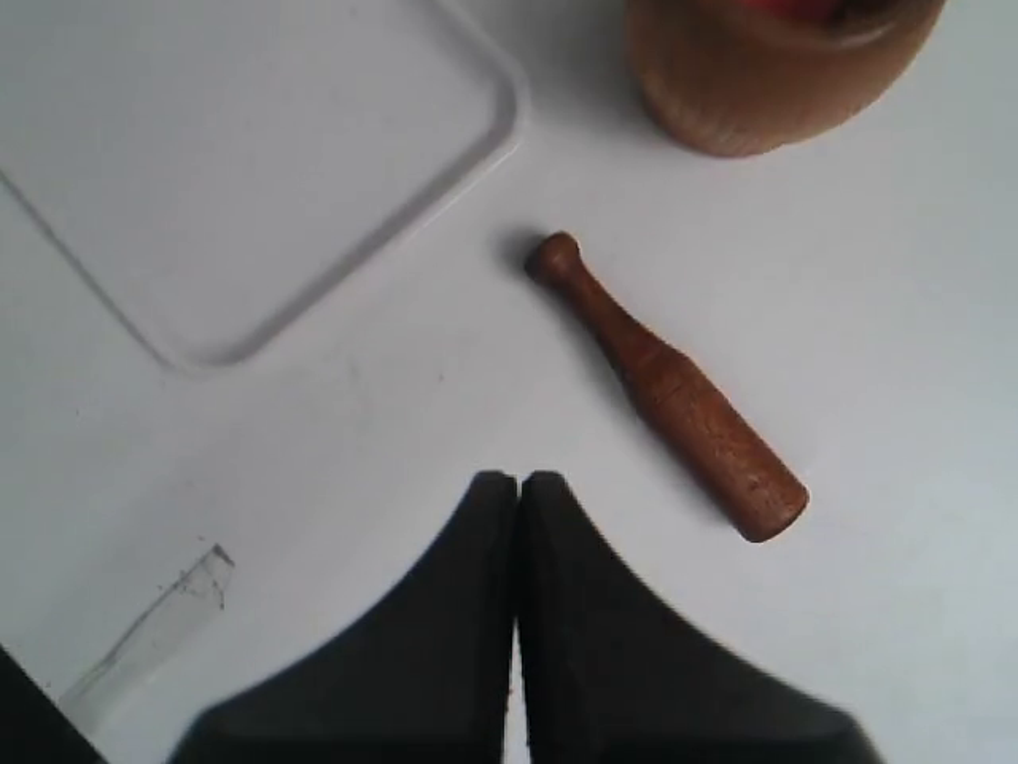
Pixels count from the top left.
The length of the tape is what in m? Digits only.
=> 0.092
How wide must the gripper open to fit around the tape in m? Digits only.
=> 0.020
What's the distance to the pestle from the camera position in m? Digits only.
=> 0.296
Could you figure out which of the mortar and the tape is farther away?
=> tape
